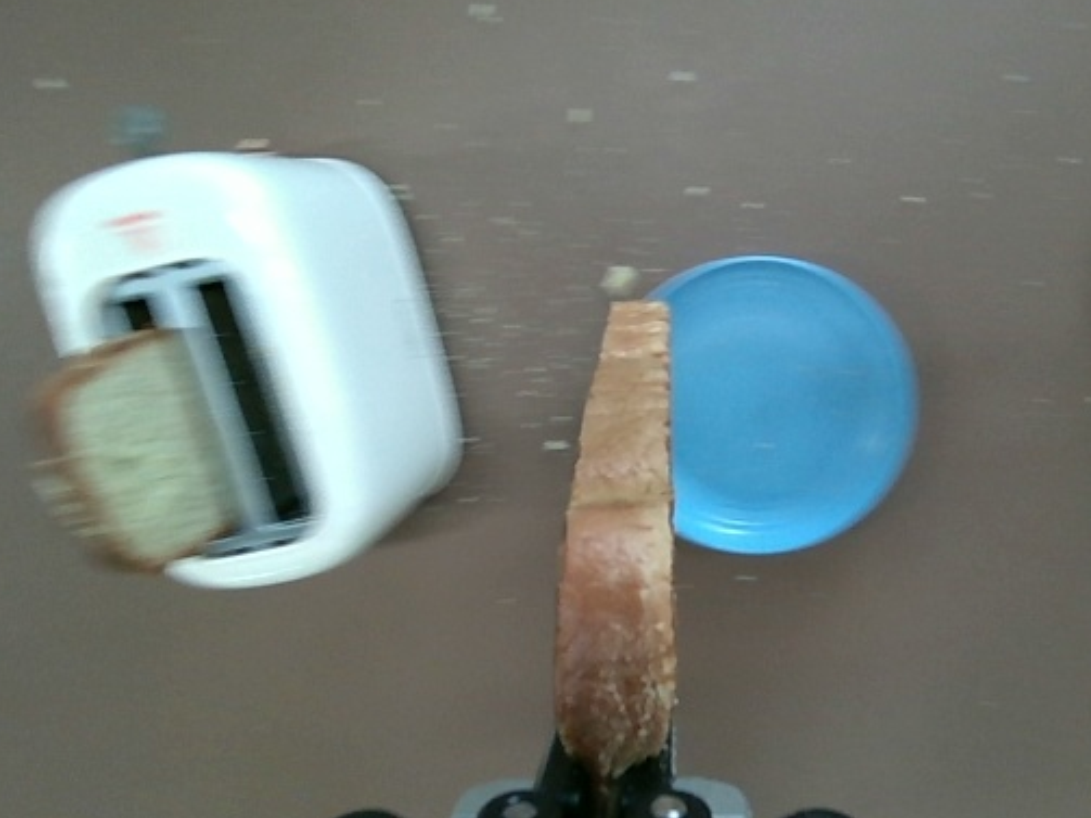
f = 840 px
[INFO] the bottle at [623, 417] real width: No bottle in view
